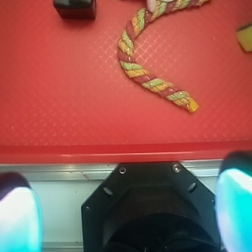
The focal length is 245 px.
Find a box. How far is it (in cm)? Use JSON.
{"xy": [74, 1], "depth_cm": 24.3}
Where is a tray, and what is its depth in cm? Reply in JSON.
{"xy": [40, 105], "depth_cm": 28.1}
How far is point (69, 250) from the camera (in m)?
0.280
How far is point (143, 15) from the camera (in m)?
0.283
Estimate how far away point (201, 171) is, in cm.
28.2
